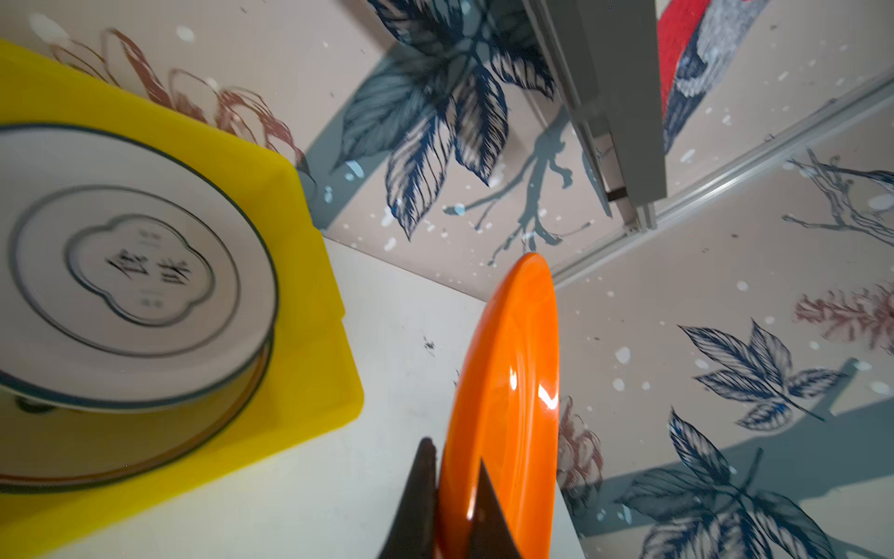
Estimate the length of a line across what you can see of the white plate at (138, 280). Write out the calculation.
Actual span ≈ 17.5 cm
Edge pixels: (138, 144), (138, 409)
Span in pixels = 409 - 144 = 265 px
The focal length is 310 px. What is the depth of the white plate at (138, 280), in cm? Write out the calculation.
Distance = focal length × actual span / span in pixels = 310 × 17.5 / 265 = 20.5 cm
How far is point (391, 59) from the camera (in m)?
0.32
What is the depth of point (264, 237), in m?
0.31
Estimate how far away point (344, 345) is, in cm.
25.9
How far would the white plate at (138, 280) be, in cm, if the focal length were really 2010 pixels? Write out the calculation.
Distance = focal length × actual span / span in pixels = 2010 × 17.5 / 265 = 132.7 cm
